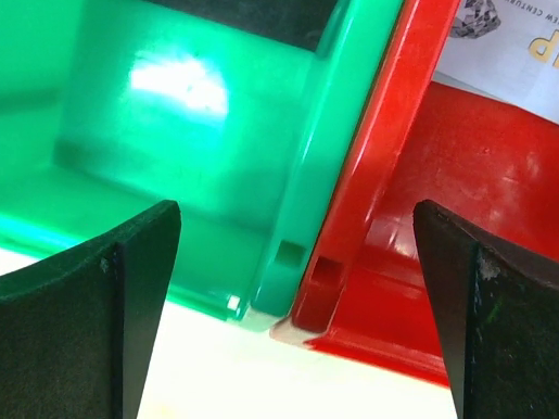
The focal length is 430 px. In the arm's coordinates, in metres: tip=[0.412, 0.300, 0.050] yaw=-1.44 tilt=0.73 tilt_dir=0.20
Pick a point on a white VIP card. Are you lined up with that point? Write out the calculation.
White VIP card: at (544, 39)
Going straight down, the gripper lands at: (300, 191)
Offset right in the image ~ 0.091 m
Offset up in the image ~ 0.060 m
Image right, in the arm's axes = (cos(yaw), sin(yaw)) = (cos(-1.44), sin(-1.44)) = (0.130, -0.991)
Image up, in the arm's axes = (-sin(yaw), cos(yaw)) = (0.991, 0.130)
Move = offset right * image right + offset up * image up = 0.091 * (0.130, -0.991) + 0.060 * (0.991, 0.130) = (0.071, -0.082) m
Target = tip + move = (0.412, 0.300) + (0.071, -0.082) = (0.483, 0.218) m
Distance to move = sqrt(0.071**2 + (-0.082)**2) = 0.108 m
Lined up (within 0.02 m)? 0.108 >= 0.02, so no
